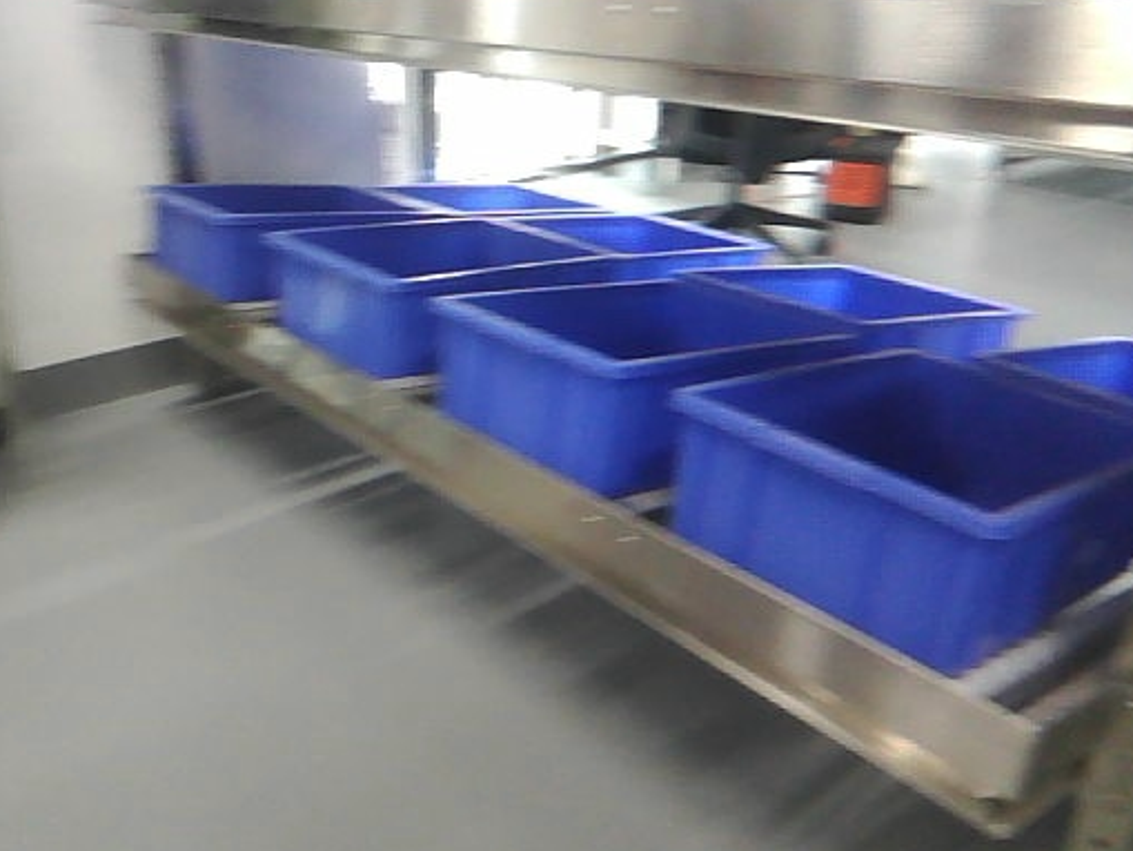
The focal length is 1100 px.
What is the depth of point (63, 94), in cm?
222.3
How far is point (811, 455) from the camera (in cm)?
104.6
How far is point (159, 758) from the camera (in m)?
1.414
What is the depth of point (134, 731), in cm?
145.6
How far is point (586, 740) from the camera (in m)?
1.412
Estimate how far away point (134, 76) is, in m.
2.294
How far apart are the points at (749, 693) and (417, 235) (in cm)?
97.3
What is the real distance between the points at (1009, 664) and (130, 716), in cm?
109.2
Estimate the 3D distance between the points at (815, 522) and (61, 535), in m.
1.372
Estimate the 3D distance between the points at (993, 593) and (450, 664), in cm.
81.7
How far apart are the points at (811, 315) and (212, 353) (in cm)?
146.3
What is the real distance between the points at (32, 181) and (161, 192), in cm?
25.4
